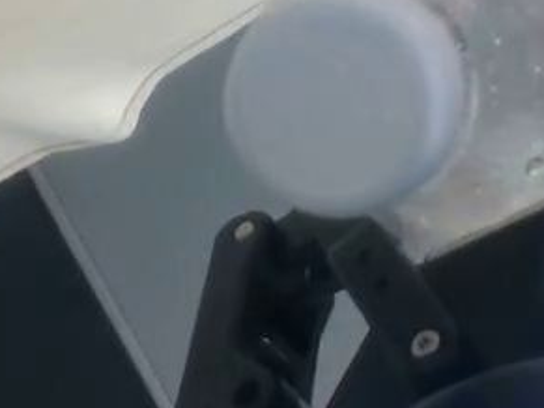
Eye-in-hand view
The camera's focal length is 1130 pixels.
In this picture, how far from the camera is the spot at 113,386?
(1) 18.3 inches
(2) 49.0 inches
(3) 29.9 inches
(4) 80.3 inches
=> 2
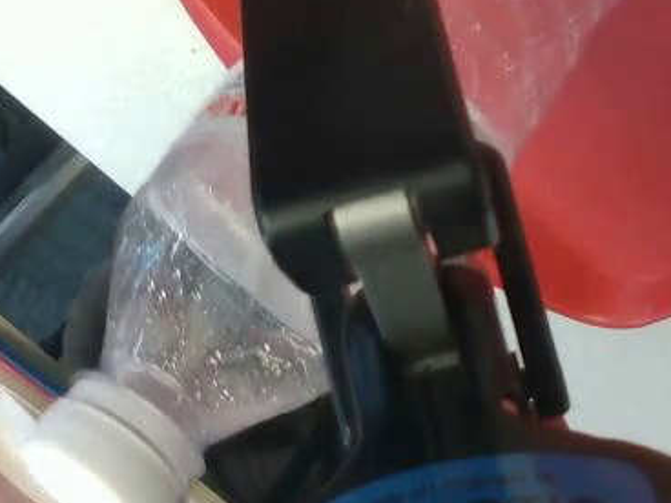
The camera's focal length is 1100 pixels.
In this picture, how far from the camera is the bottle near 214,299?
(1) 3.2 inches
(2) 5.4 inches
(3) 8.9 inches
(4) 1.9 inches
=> 3
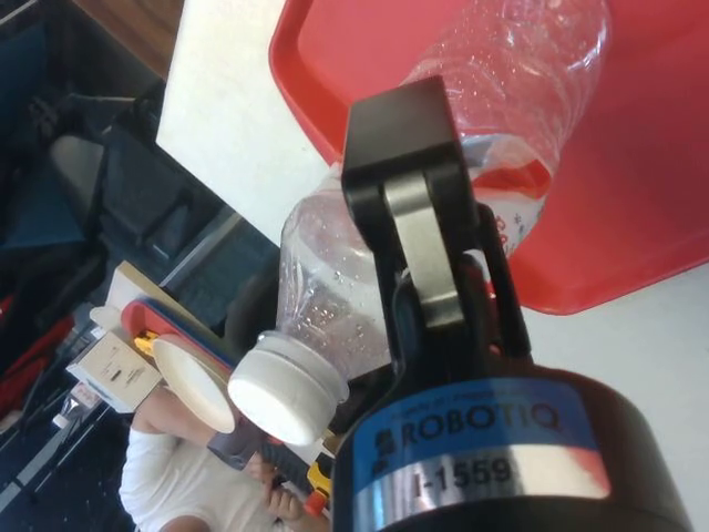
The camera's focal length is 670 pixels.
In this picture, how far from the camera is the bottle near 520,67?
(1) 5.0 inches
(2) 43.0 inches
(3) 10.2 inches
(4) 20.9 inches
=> 3
